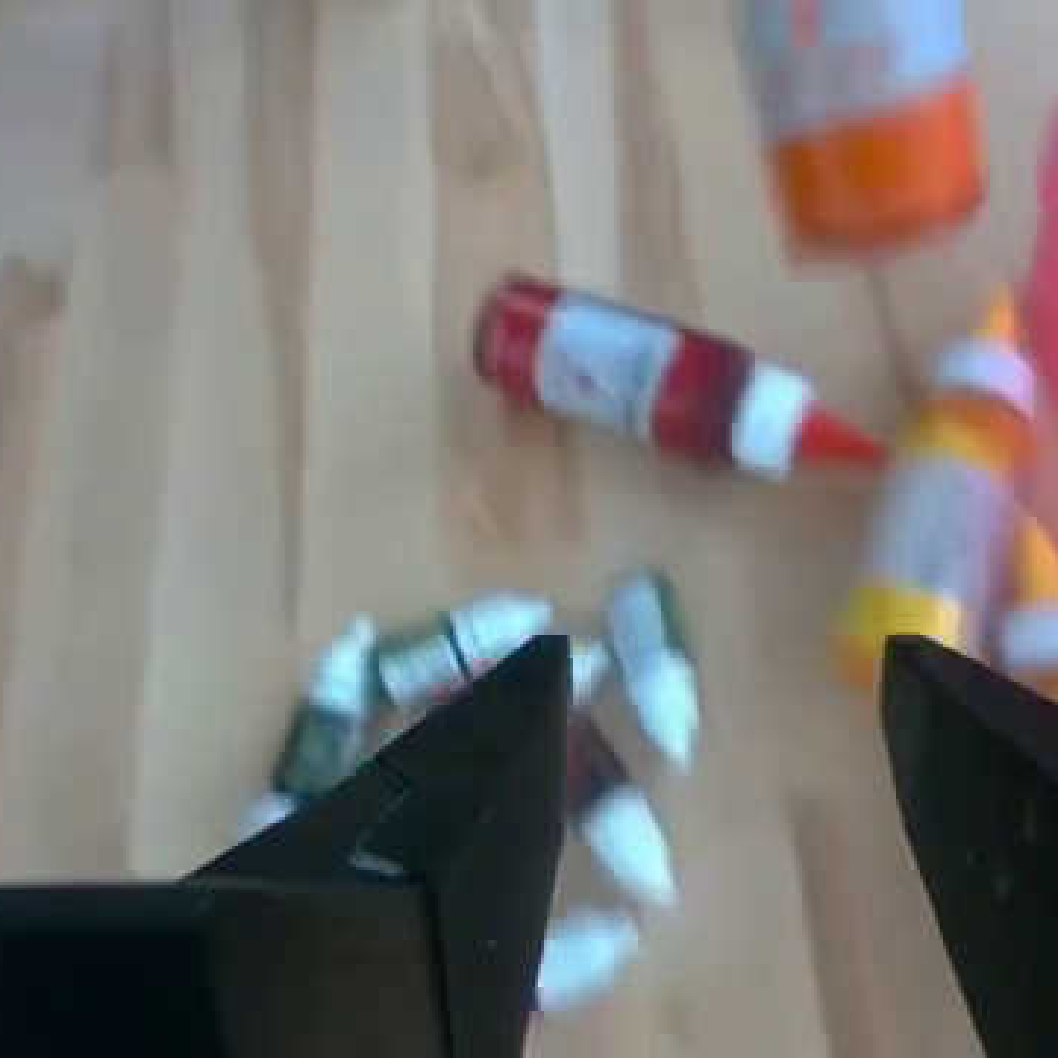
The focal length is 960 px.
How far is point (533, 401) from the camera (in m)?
0.283
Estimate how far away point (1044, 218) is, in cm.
26.5
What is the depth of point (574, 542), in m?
0.278
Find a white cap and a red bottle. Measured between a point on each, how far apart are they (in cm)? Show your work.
White cap: at (624, 839), depth ~ 23.0 cm
Red bottle: at (624, 371), depth ~ 26.3 cm
Difference across the image ~ 11.7 cm
Depth difference = 26.3 - 23.0 = 3.3 cm
Total distance = sqrt(difference across the image**2 + depth difference**2) = sqrt(11.7**2 + 3.3**2) = 12.2 cm
